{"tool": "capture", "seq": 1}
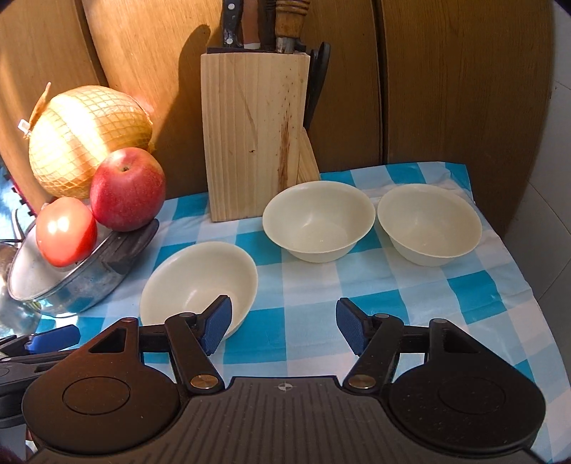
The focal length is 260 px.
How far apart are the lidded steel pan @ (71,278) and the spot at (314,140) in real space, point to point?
13.8 in

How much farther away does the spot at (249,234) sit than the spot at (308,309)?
3.4 in

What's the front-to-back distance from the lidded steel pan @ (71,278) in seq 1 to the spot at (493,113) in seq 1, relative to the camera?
3.4 in

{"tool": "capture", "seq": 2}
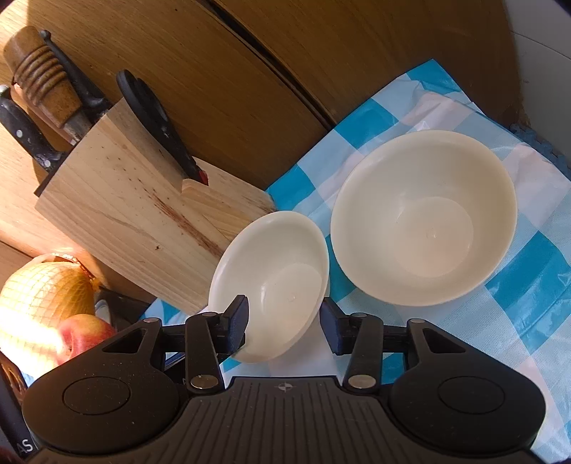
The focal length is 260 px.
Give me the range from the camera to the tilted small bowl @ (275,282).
7.9 in

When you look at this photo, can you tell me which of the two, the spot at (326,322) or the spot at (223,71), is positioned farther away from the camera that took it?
the spot at (223,71)

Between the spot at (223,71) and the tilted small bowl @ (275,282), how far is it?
7.4 in

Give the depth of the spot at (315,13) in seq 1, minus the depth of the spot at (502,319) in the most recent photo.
4.7 in

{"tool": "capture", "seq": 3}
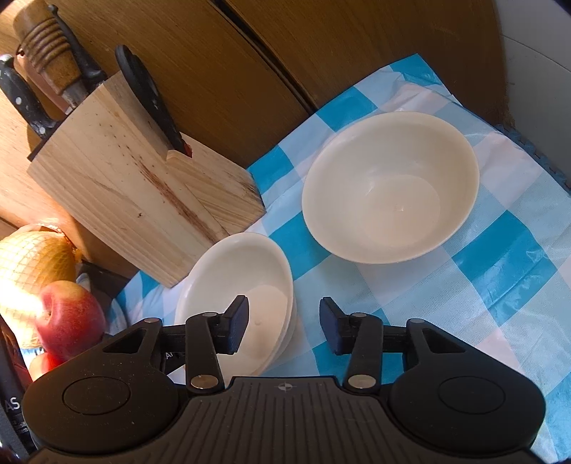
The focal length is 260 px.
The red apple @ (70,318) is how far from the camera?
6.9 in

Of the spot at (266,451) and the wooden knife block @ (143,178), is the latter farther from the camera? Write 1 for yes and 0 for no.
1

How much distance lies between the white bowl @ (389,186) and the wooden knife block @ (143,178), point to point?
7.6 in

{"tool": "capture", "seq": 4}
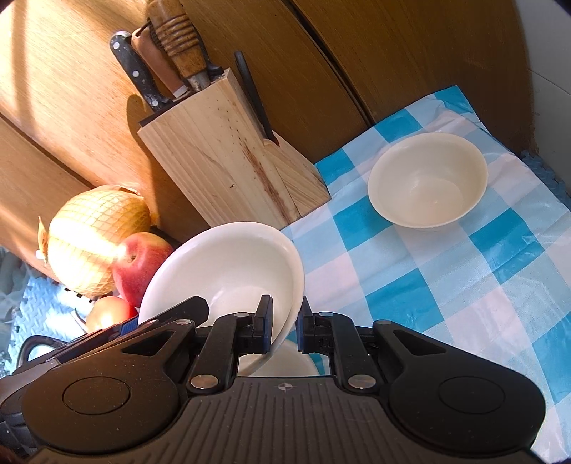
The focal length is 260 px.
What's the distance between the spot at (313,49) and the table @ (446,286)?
11.4 in

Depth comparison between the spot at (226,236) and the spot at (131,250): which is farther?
the spot at (131,250)

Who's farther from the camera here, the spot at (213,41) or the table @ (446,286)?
the spot at (213,41)

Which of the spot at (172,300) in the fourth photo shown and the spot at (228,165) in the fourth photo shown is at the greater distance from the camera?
the spot at (228,165) in the fourth photo shown

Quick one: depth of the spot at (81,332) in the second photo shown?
7.1 in

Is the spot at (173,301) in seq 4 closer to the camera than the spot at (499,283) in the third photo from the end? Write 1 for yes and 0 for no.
0

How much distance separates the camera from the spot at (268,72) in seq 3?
9.0 in

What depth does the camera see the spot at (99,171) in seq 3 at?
6.8 in

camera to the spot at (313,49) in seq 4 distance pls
10.0 in

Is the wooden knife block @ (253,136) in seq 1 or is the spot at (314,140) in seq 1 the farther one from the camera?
the spot at (314,140) in seq 1

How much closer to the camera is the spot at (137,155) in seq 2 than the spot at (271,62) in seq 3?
2.7 in

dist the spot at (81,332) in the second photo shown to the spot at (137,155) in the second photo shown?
6.6 in

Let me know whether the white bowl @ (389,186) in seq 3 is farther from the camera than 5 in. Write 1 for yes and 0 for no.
1

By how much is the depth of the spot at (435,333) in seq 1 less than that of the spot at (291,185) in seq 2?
8.1 in

